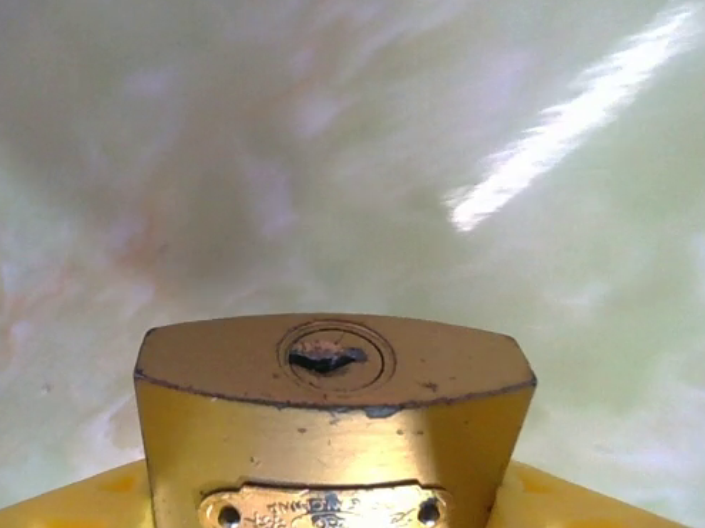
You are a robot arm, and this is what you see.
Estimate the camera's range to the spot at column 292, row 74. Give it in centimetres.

About 8.3 cm.

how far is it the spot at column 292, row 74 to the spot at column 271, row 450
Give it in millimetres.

About 53 mm.

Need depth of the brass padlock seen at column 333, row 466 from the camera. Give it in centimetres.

About 6.6 cm.

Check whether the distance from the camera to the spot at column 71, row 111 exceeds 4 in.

No.

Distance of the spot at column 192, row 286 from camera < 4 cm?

No.

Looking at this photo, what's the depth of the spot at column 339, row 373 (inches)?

About 2.6 in.

